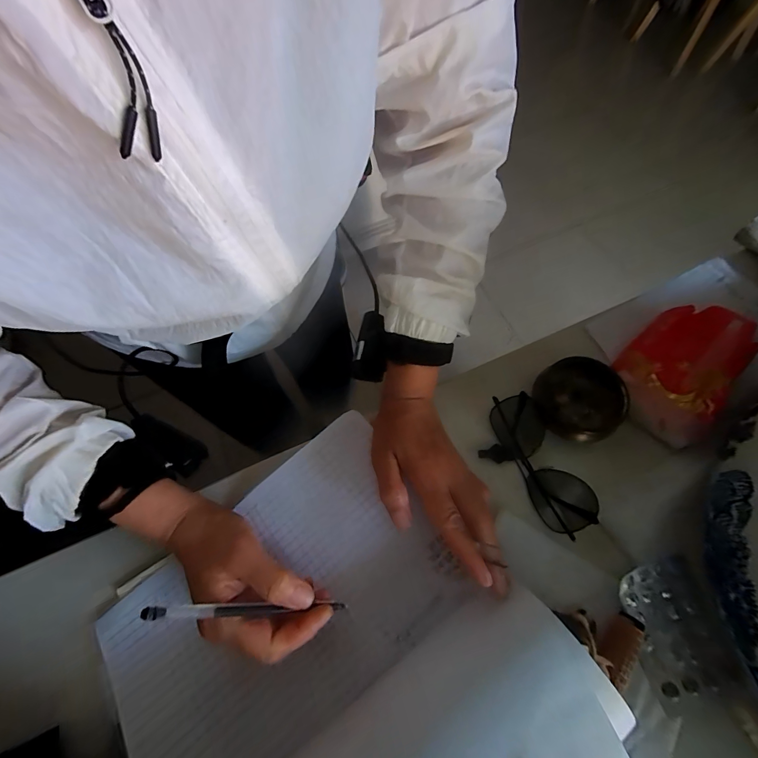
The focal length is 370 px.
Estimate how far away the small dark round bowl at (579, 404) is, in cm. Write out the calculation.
Edges: (530, 397), (628, 397)
Real size ≈ 9.7 cm
Apparent size = 628 - 530 = 98 px
Distance from the camera = focal length * real size / apparent size = 370 * 9.7 / 98 = 36.6 cm
